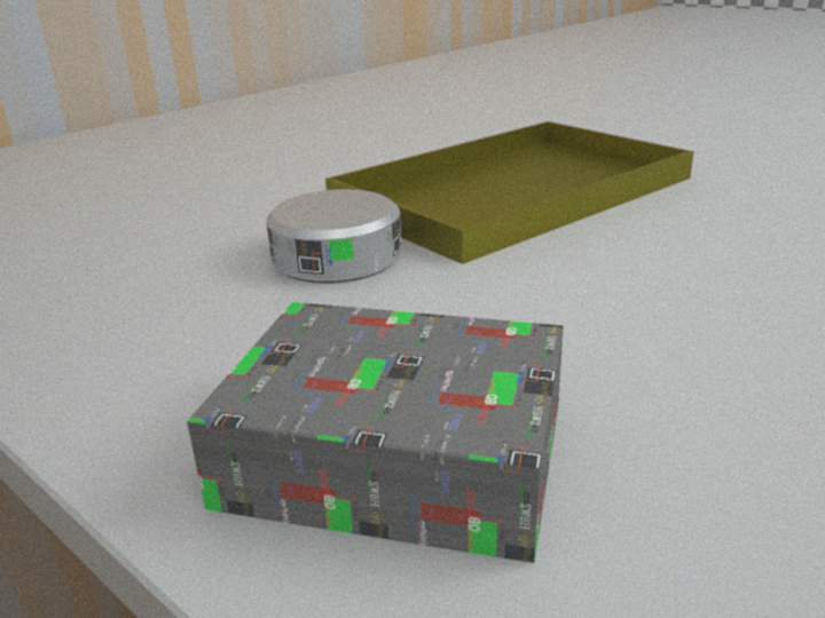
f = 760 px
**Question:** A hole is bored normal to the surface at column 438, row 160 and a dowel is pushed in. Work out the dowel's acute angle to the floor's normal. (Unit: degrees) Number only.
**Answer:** 90

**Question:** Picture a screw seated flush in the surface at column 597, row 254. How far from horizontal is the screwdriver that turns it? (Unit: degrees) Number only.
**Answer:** 90

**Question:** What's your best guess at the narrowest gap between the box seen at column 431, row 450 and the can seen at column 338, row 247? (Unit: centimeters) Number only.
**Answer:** 10.4

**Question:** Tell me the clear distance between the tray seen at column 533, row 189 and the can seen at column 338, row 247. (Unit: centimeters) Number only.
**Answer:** 1.1

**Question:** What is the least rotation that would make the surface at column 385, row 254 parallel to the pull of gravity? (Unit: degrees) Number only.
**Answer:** 0

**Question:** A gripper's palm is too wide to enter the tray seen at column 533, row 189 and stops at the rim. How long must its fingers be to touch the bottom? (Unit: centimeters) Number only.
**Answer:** 1.9

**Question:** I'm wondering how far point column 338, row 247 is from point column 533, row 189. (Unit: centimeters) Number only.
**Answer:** 21.3

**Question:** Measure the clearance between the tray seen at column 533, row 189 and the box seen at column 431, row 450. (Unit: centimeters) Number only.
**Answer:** 14.8

